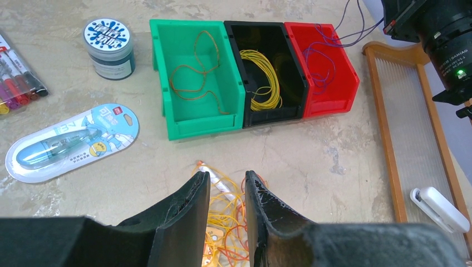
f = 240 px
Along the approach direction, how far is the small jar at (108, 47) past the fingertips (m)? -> 0.237
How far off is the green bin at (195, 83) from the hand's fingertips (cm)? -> 31.7
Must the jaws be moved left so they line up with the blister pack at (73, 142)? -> yes
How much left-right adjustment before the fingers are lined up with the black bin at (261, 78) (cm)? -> right by 5.3
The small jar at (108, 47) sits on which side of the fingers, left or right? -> left
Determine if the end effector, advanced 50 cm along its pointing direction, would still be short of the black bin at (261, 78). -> no
